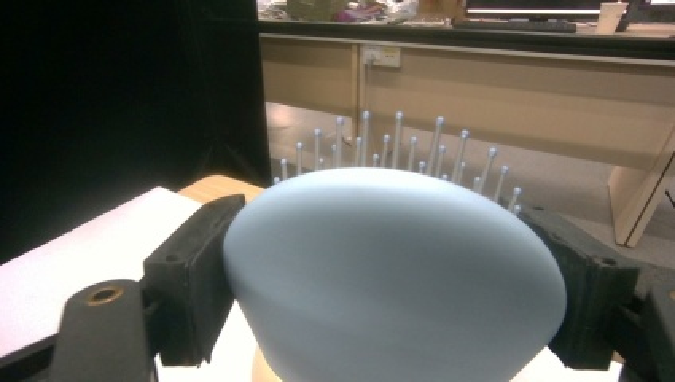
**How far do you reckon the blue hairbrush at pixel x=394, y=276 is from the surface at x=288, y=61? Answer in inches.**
Approximately 75.4 in.

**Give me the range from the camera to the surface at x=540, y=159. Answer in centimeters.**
Approximately 213.8 cm.

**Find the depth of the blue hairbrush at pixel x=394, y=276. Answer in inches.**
Approximately 2.6 in.

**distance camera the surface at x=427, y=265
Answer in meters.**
Approximately 0.064 m.

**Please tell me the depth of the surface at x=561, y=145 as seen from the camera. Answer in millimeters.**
Approximately 1398 mm.

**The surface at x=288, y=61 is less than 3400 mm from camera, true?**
Yes.

